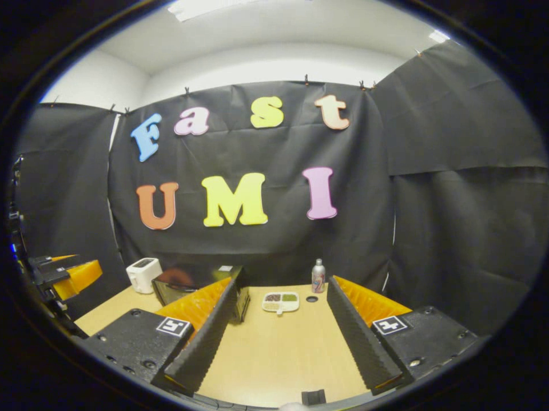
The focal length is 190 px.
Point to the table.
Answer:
(283, 354)

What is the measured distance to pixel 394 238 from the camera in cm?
83.0

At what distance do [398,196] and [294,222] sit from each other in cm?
58.5

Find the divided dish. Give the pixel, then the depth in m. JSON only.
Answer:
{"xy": [281, 301], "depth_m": 0.686}

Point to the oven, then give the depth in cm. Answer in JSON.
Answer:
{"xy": [180, 285], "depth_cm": 54.0}

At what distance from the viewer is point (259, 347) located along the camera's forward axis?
16.09 inches

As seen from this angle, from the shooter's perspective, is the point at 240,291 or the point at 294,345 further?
the point at 240,291

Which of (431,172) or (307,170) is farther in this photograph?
(307,170)

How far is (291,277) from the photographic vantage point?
932 mm

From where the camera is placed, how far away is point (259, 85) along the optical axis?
932 millimetres

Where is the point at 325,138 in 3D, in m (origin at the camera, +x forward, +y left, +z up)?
(0.909, -0.277, 0.415)

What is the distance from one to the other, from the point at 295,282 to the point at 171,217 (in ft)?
2.648

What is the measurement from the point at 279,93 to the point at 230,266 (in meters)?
1.127

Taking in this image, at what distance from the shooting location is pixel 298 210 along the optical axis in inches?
35.99

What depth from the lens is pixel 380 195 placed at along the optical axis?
0.871 metres

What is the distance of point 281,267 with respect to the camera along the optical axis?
934 millimetres

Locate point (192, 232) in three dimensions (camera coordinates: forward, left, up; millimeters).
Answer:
(907, 446, -161)

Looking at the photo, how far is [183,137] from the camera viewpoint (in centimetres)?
92.1

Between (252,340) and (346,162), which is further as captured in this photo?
(346,162)

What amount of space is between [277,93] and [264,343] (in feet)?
4.549
